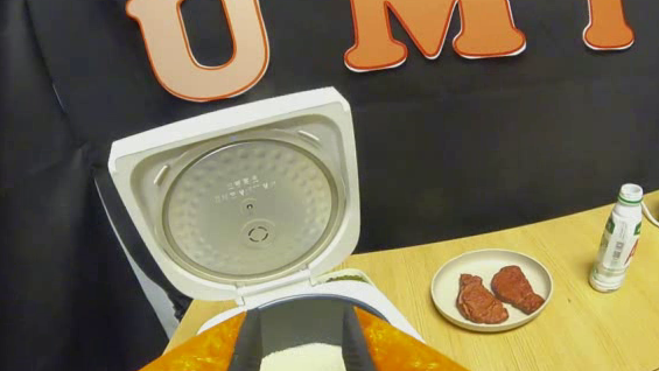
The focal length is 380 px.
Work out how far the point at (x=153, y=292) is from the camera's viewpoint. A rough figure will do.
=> The camera is 41 inches from the point at (x=153, y=292).
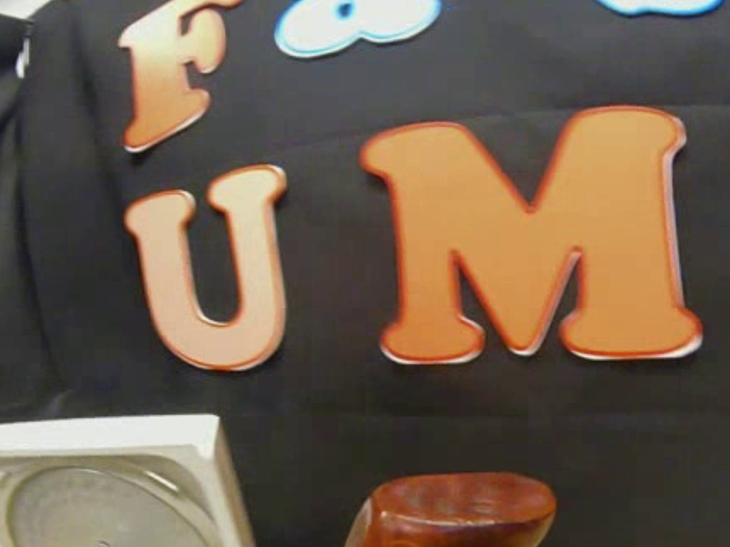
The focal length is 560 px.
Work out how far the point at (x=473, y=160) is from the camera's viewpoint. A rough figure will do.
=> The camera is 23 inches from the point at (x=473, y=160).
